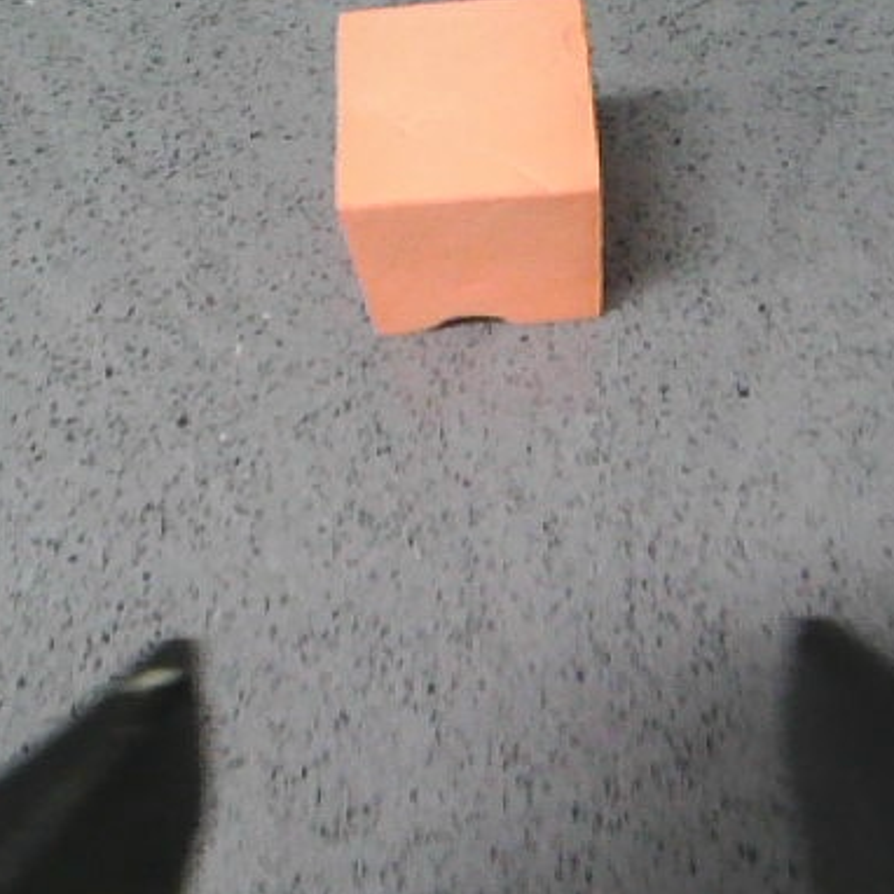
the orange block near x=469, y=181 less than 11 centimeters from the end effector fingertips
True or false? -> false
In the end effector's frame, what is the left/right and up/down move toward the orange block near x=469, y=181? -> 0.9 centimeters left / 2.5 centimeters up
